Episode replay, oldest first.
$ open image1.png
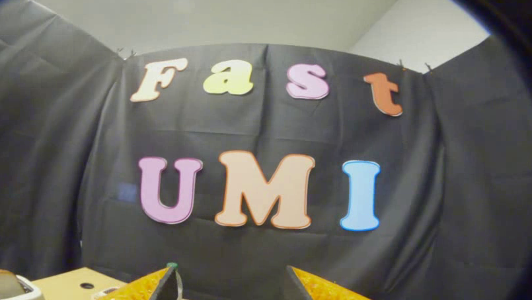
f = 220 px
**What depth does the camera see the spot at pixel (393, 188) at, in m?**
0.780

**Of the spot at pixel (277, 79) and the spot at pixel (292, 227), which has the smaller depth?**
spot at pixel (292, 227)

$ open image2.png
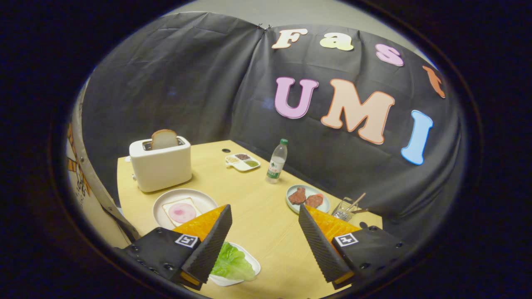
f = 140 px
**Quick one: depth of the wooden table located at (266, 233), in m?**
0.348

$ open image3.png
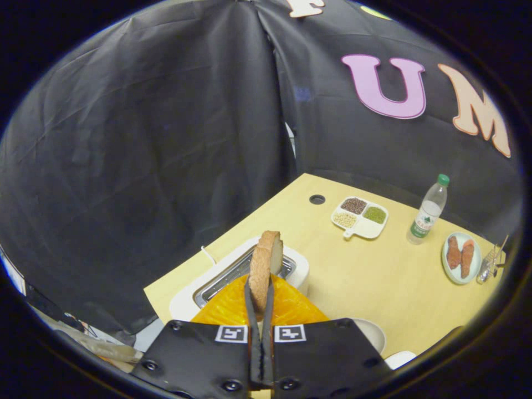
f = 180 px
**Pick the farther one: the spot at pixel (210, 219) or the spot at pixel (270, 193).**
spot at pixel (270, 193)

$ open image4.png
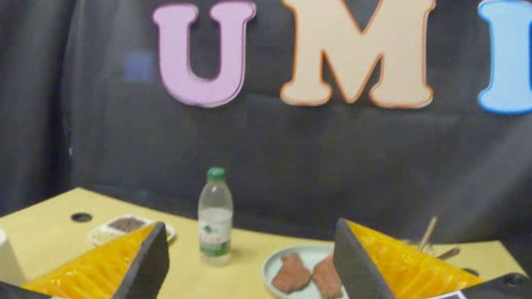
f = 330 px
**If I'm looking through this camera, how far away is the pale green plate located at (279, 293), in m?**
0.509

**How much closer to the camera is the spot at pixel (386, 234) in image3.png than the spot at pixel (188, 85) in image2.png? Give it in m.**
0.259

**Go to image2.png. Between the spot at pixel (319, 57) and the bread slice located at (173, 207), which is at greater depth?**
spot at pixel (319, 57)

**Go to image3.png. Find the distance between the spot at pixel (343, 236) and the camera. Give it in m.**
0.446

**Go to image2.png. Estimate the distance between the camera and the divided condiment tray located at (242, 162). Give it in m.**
0.699

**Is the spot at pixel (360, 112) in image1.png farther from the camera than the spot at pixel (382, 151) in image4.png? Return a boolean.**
True

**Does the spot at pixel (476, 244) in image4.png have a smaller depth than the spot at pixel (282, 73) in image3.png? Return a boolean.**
False

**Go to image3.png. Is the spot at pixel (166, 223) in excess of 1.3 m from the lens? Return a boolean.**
False

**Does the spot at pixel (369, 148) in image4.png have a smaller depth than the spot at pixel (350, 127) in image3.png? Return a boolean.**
False

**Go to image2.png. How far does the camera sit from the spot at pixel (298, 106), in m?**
0.740

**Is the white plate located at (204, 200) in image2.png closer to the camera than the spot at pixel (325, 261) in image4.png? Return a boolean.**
True

